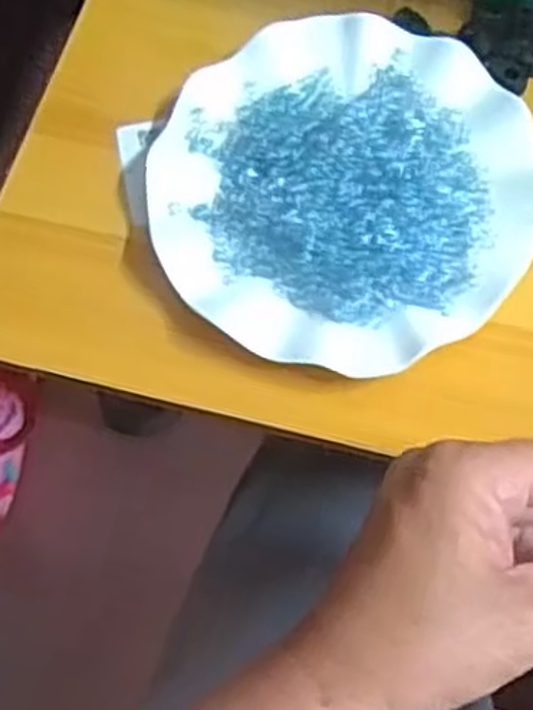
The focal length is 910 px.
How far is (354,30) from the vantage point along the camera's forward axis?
18.25 inches

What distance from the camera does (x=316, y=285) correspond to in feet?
1.365

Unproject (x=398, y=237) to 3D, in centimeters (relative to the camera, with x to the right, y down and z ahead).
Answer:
(6.0, -5.3, 41.0)

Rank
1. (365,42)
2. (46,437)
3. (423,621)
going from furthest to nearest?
(46,437), (365,42), (423,621)

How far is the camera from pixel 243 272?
1.408 feet

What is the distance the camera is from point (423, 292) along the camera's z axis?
16.03 inches

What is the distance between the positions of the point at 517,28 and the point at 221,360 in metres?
0.231

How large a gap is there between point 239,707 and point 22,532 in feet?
2.213

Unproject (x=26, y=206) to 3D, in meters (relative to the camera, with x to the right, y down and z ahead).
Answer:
(-0.120, -0.075, 0.470)

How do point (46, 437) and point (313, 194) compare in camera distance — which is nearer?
point (313, 194)

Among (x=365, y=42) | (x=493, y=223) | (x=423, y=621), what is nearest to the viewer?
(x=423, y=621)

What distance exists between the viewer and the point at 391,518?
297 mm

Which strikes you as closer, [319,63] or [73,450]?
[319,63]

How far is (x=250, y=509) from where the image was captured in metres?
0.502

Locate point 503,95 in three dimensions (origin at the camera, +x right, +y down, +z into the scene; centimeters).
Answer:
(11.5, -12.6, 43.8)

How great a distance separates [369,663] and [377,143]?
245 mm

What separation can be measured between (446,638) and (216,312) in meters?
0.192

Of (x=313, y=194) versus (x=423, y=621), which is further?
(x=313, y=194)

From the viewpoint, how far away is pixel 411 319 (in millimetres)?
407

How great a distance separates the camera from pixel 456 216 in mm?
416

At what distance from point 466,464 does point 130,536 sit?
67.9 centimetres

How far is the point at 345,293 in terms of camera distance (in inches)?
16.07

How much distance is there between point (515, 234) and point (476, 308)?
0.041 metres
